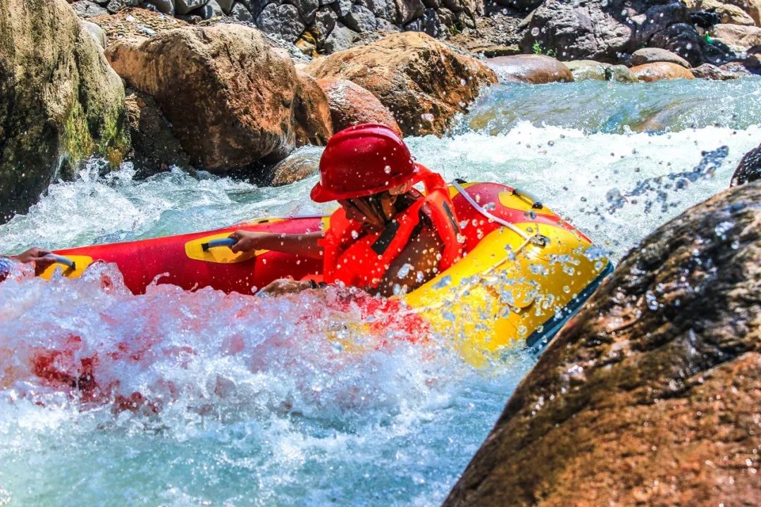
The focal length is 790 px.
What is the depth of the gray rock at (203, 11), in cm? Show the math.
Endpoints: (190, 13), (211, 0)
Actual span ≈ 37.5 cm
Span in pixels = sqrt((211 - 190)^2 + (13 - 0)^2) = 25 px
Depth = focal length * actual span / span in pixels = 790 * 37.5 / 25 = 1185.0 cm
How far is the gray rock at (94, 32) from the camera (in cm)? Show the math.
Endpoints: (81, 20), (106, 48)
Actual span ≈ 34.9 cm
Span in pixels = sqrt((106 - 81)^2 + (48 - 20)^2) = 38 px
Depth = focal length * actual span / span in pixels = 790 * 34.9 / 38 = 725.6 cm
